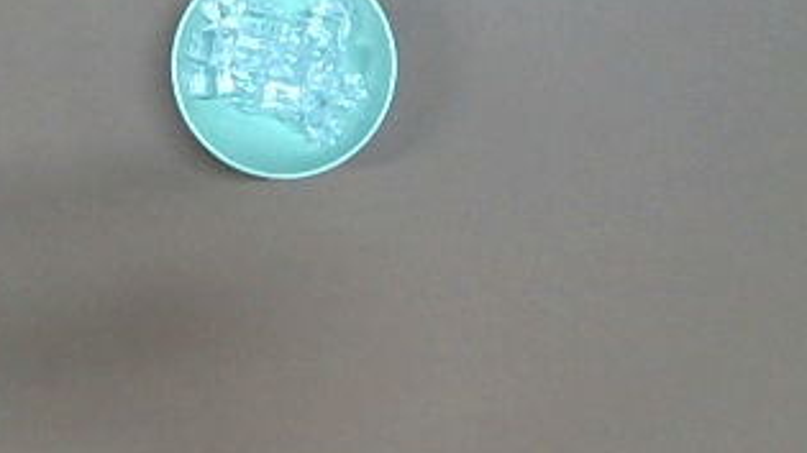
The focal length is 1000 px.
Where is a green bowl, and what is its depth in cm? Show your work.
Pixel: (262, 147)
Endpoints: (172, 66), (395, 66)
Apparent size = 395 − 172 = 223 px
Physical size ≈ 13.6 cm
Distance from the camera = focal length × physical size / apparent size = 1000 × 13.6 / 223 = 61.0 cm
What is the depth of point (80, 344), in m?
0.670
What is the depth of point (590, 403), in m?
0.681
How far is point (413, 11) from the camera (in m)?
0.638
